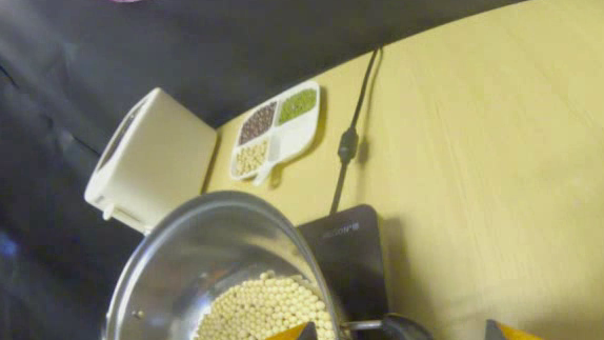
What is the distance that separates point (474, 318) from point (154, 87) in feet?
1.89

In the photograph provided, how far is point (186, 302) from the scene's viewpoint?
28.9cm

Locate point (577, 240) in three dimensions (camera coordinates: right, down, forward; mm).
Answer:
(193, 56, 178)

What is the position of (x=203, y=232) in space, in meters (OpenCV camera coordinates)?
(-0.083, 0.054, 0.266)

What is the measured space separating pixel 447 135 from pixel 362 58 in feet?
0.81

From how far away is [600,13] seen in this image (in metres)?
0.27

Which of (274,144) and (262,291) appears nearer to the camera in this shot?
(262,291)

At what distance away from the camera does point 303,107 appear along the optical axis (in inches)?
18.33

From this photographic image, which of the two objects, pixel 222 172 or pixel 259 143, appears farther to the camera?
pixel 222 172

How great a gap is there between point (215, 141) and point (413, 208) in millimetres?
408

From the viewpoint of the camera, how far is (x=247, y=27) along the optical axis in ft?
1.51

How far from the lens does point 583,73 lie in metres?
0.25

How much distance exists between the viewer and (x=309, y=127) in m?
0.43

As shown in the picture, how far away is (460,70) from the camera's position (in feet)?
1.17

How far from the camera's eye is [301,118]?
0.45m

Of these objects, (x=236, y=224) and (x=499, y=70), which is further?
(x=499, y=70)

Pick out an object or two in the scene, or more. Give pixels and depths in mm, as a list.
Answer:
- cooktop (347, 251): 240 mm

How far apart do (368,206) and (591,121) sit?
0.22 meters
